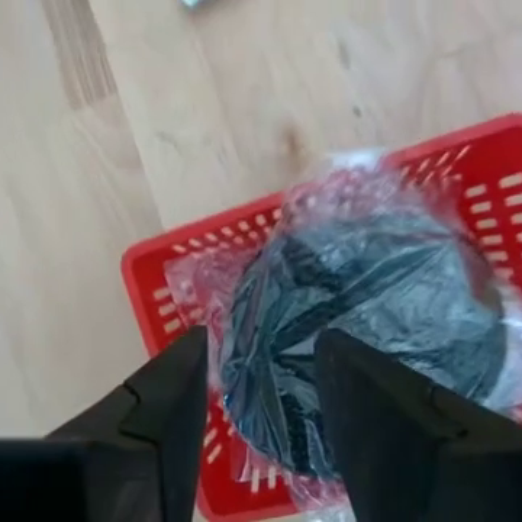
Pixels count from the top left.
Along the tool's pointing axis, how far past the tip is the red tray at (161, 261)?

77 millimeters

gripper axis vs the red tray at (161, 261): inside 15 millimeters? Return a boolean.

False

